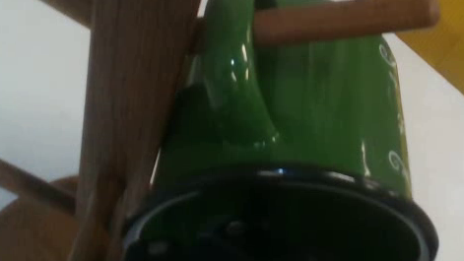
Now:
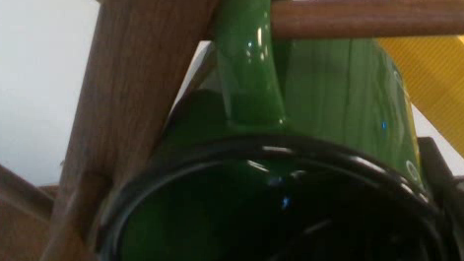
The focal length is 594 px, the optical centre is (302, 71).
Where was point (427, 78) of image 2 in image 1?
[439, 26]
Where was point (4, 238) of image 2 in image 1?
[37, 232]
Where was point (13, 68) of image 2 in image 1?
[26, 70]
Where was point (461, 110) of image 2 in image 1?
out of view
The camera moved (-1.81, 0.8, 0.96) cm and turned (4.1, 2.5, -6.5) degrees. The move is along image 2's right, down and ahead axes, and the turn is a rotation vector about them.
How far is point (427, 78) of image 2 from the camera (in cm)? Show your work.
Match in image 1: (439, 26)
Lens distortion: small
With the camera's turn undone = (439, 26) rotated by (-4.1, -2.5, 6.5) degrees = (414, 83)
Parallax in x = 414 − 427 = -13 px
Pixels from centre = 414 − 302 = 112 px
Depth = (focal length × move right − pixels from centre × move ahead) ÷ parallax = (594 × (-1.81) − 112 × 0.96) ÷ (-13) = (-1075.14 − 107.52) ÷ (-13) = -1182.66 ÷ (-13) = 91.0 cm
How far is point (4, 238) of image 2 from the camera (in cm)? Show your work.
Match in image 1: (37, 232)
Lens distortion: small
With the camera's turn undone = (37, 232) rotated by (-4.1, -2.5, 6.5) degrees = (-20, 248)
Parallax in x = -20 − 4 = -24 px
Pixels from centre = -20 − 302 = -322 px
Depth = (focal length × move right − pixels from centre × move ahead) ÷ parallax = (594 × (-1.81) − (-322) × 0.96) ÷ (-24) = (-1075.14 − (-309.12)) ÷ (-24) = -766.02 ÷ (-24) = 31.9 cm
